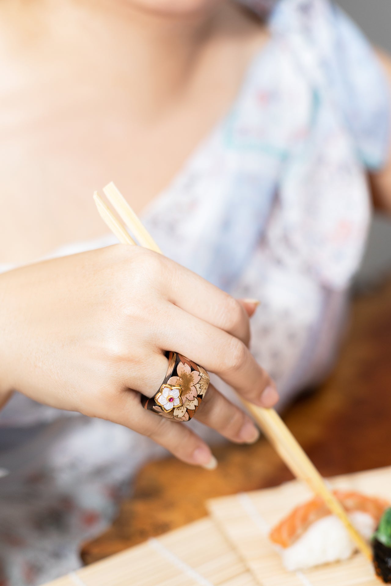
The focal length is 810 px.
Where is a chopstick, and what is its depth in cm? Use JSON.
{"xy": [261, 414], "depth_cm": 31.9}
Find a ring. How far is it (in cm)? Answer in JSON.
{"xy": [179, 389], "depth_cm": 28.2}
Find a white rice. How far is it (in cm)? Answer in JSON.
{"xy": [325, 541], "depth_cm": 31.9}
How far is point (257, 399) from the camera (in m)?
0.31
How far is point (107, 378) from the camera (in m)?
0.28
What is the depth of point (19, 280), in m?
0.30
